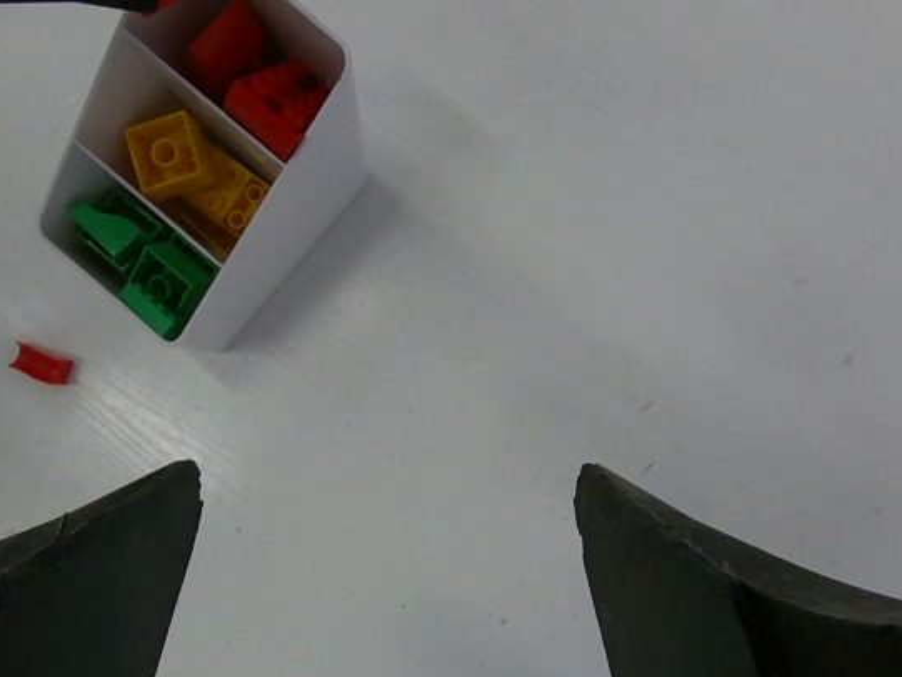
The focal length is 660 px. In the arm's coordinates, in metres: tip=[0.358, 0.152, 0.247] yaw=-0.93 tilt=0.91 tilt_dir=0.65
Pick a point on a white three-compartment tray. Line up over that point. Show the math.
White three-compartment tray: pixel (140, 84)
Where the gripper would land: (411, 440)
Offset right in the picture ≈ -0.124 m
Offset up in the picture ≈ 0.170 m
Picture right, in the arm's axes = (cos(yaw), sin(yaw)) = (cos(-0.93), sin(-0.93)) = (0.598, -0.802)
Picture up, in the arm's axes = (-sin(yaw), cos(yaw)) = (0.802, 0.598)
Move = offset right × picture right + offset up × picture up = -0.124 × (0.598, -0.802) + 0.170 × (0.802, 0.598) = (0.062, 0.201) m
Target = tip + move = (0.358, 0.152) + (0.062, 0.201) = (0.420, 0.353) m
Distance to move = √(0.062² + 0.201²) = 0.210 m
Lined up already (within 0.02 m)? 0.210 ≥ 0.02, so no
